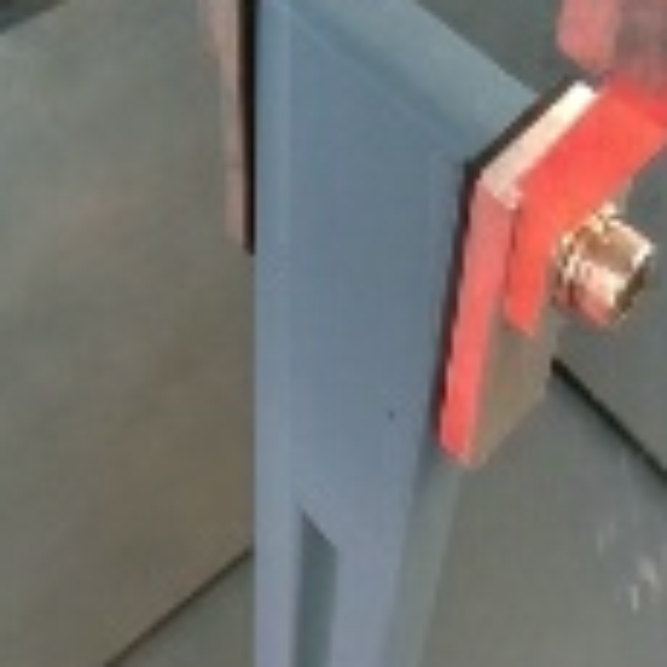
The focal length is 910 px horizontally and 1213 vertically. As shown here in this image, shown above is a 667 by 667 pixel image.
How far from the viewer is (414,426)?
141 millimetres

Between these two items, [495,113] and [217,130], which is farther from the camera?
[217,130]

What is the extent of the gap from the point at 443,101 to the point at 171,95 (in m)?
0.328

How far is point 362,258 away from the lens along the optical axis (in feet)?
0.449

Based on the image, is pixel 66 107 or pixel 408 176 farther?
pixel 66 107

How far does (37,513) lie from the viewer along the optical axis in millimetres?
393

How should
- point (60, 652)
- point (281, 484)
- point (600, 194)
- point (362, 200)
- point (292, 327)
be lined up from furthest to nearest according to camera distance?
point (60, 652)
point (281, 484)
point (292, 327)
point (362, 200)
point (600, 194)

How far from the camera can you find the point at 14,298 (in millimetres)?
393

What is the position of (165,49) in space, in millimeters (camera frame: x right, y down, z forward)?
(-78, -97, 432)

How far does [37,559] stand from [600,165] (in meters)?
0.339

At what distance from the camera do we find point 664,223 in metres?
0.495

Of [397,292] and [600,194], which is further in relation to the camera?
[397,292]

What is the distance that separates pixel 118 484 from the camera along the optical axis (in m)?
0.411

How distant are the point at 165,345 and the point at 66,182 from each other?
0.226 ft

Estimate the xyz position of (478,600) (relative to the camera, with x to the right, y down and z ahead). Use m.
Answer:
(0.071, 0.098, 0.439)

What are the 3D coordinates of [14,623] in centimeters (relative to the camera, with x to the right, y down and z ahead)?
(-14.0, 9.5, 38.6)

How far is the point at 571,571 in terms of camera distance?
45.0cm

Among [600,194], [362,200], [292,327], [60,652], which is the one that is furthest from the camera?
[60,652]

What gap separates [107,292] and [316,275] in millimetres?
284

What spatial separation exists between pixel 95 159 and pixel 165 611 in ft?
0.521

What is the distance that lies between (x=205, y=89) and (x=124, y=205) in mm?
59

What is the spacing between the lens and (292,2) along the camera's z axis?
0.133m

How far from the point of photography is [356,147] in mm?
131
